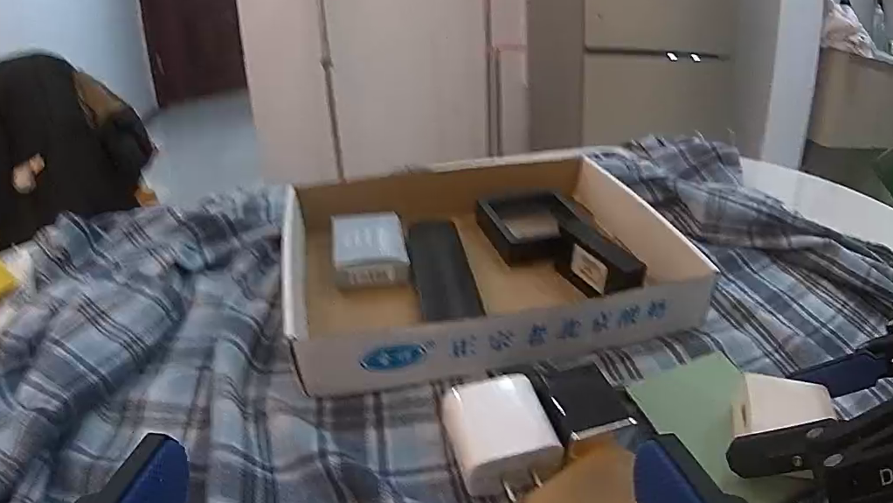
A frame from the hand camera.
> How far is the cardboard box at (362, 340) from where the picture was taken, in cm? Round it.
25cm
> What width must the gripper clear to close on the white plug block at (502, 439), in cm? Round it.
4cm
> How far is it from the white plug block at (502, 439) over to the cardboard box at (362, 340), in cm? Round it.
8cm
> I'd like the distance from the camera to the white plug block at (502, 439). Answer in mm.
208mm
